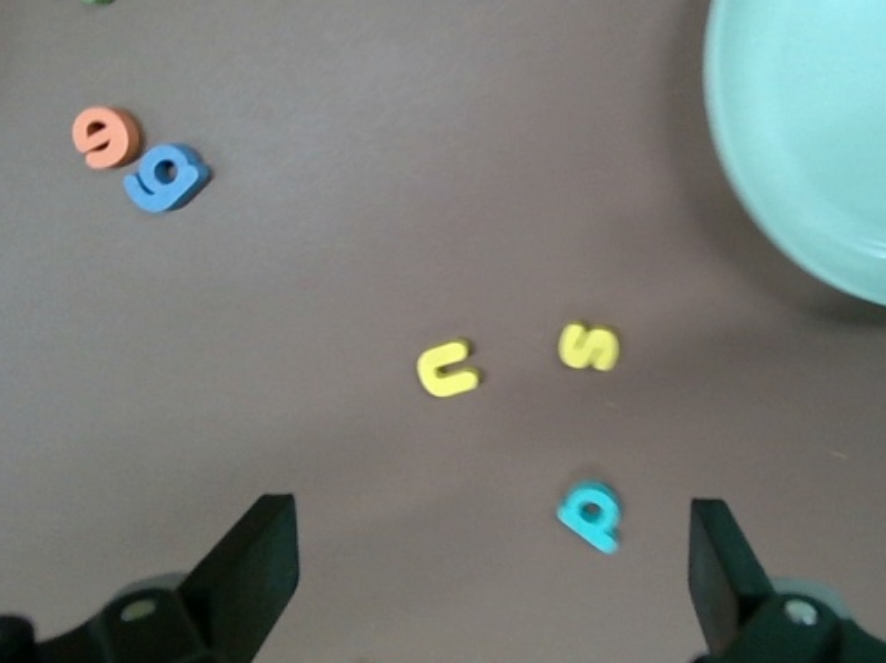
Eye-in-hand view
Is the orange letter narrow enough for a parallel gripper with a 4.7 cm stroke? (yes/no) yes
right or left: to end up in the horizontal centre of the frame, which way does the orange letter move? right
